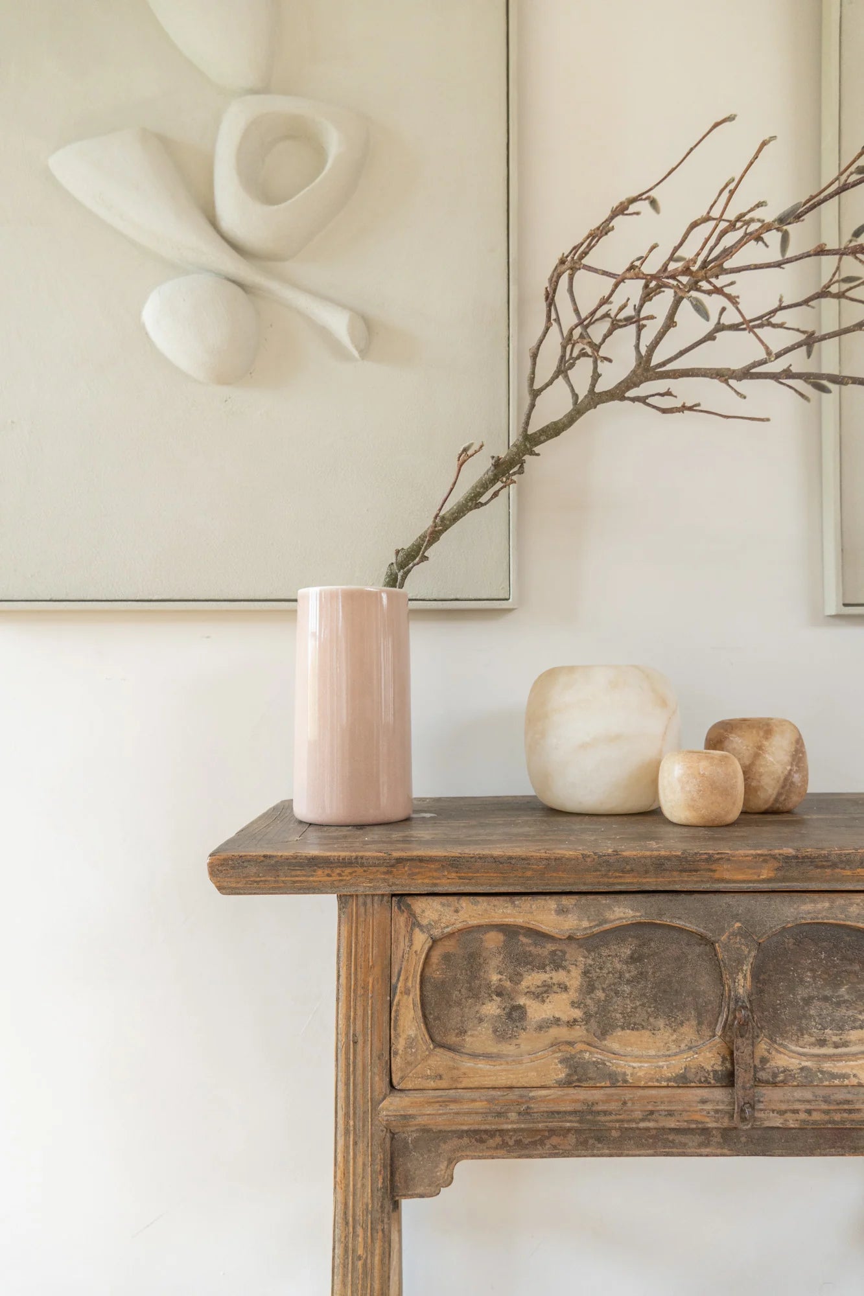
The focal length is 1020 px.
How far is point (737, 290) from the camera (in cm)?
147.4
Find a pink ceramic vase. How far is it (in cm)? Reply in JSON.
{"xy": [352, 706], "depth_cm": 114.8}
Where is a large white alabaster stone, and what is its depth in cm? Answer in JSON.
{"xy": [599, 737], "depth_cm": 117.5}
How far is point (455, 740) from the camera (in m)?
1.450
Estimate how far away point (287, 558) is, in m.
1.418
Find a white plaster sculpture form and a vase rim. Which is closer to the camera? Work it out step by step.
White plaster sculpture form: at (175, 220), depth ≈ 139.6 cm
Vase rim: at (352, 587), depth ≈ 115.0 cm
Compare the depths: 115.0 < 139.6
Answer: vase rim
